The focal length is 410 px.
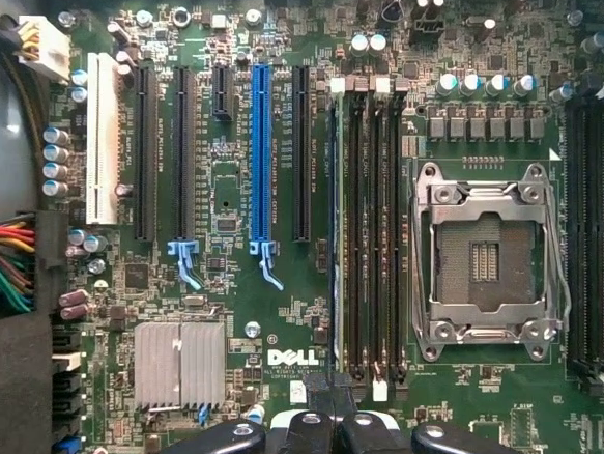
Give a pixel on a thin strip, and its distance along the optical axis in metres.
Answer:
(339, 234), 0.190 metres

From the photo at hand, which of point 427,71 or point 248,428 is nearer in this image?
point 248,428

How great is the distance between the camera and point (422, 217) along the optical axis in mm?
211

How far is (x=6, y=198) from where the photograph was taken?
0.655ft

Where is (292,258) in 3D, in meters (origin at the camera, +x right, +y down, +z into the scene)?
(-0.005, 0.017, 0.215)

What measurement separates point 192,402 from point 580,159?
0.236 metres

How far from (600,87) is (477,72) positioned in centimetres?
5.8

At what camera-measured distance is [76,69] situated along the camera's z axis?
219 millimetres

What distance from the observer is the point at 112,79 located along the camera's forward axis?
210 millimetres

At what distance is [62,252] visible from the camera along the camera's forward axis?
0.692 ft

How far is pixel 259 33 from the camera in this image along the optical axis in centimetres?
21.8

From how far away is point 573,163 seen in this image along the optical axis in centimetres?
21.0

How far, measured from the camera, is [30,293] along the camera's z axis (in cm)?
19.4

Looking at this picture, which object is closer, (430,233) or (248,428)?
(248,428)

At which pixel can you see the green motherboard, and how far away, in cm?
(239,207), 21.6 cm

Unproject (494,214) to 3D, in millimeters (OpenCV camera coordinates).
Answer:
(100, -7, 209)

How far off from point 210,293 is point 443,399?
0.442 feet

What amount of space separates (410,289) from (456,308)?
0.025m
